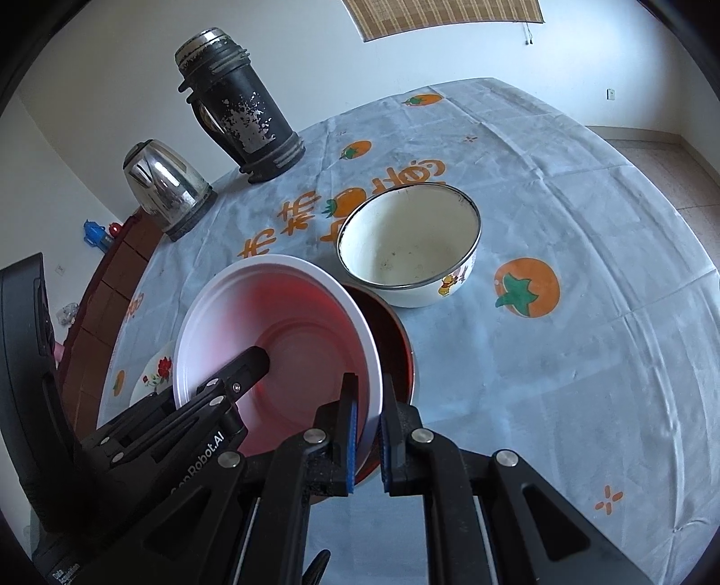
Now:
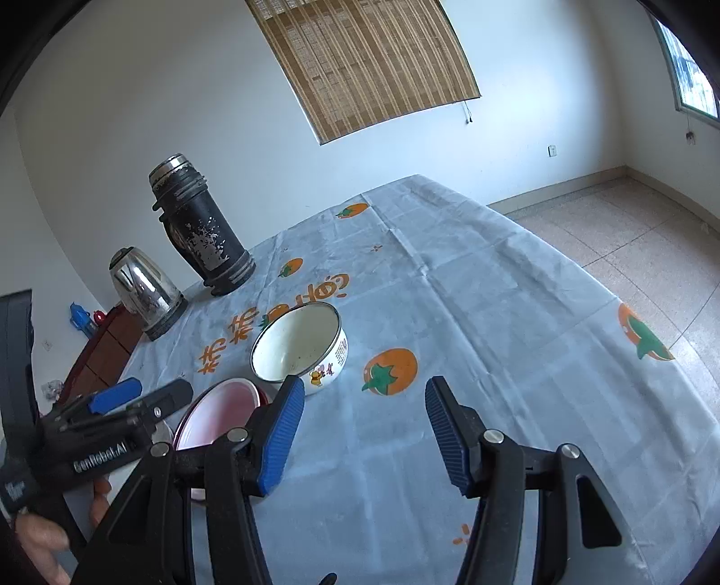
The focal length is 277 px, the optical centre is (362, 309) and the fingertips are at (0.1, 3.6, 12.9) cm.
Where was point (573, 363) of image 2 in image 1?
[693, 322]
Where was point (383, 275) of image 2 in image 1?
[490, 169]
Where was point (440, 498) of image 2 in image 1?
[592, 455]
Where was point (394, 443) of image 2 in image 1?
[544, 383]
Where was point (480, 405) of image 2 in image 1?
[627, 347]
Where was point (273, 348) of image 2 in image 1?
[361, 239]
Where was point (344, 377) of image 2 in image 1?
[469, 287]
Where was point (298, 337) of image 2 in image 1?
[393, 226]
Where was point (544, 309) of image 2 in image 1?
[667, 255]
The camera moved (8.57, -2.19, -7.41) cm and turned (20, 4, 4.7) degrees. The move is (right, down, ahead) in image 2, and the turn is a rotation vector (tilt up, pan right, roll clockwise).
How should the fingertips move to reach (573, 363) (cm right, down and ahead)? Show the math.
In image 1: (693, 322)
Lens distortion: too large to triangulate
Depth ~ 18.1 cm
Right of the camera ~ 17.8 cm
Down from the camera ~ 4.6 cm
From the fingertips = (right, down, depth) - fingertips = (17.8, 4.6, 18.1) - (0.1, 3.6, 12.9) = (17.7, 1.0, 5.2) cm
Between the fingers? no
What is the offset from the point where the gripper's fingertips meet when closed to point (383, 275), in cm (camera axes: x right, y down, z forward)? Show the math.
In image 1: (490, 169)
Lens distortion: too large to triangulate
Depth ~ 38.3 cm
Right of the camera = (x - centre x) * depth / focal length = (383 - 362) * 38.3 / 277 = 2.9 cm
Down from the camera = (y - centre y) * depth / focal length = (275 - 309) * 38.3 / 277 = -4.7 cm
From the fingertips = (right, down, depth) - fingertips = (2.9, -4.7, 38.3) - (0.1, 3.6, 12.9) = (2.8, -8.3, 25.4) cm
Between the fingers? no
